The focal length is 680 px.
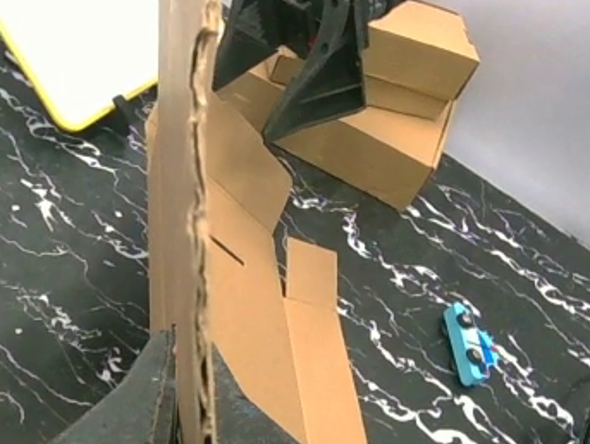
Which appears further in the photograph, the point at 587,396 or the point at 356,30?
the point at 587,396

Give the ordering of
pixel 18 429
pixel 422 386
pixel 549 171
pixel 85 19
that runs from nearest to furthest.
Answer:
pixel 18 429, pixel 422 386, pixel 85 19, pixel 549 171

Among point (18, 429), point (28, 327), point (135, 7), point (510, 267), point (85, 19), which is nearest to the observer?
point (18, 429)

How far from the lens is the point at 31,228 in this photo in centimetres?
54.8

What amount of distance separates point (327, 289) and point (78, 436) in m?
0.547

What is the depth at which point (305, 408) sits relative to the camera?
1.656 ft

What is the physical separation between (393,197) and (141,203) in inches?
11.12

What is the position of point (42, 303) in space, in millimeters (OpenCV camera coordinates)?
(-197, 63, 503)

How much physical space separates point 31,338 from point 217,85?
0.856 ft

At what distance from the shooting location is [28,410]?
440 mm

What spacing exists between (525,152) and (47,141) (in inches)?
22.48

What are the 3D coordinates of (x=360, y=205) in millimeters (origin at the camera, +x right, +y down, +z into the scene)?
(68, -16, 741)

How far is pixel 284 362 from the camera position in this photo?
0.513 metres

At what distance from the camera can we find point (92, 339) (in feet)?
1.637

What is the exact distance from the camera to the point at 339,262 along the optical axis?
0.668m

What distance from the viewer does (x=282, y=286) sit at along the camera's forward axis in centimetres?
61.0

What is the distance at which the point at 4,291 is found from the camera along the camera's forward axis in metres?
0.496

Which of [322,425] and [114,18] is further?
[114,18]

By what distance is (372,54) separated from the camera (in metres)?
0.717

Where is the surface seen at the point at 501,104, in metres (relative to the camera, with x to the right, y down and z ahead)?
(0.243, -0.139, 0.859)

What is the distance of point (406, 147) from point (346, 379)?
0.276 m

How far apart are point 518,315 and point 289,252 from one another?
0.832ft

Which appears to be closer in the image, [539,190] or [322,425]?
[322,425]
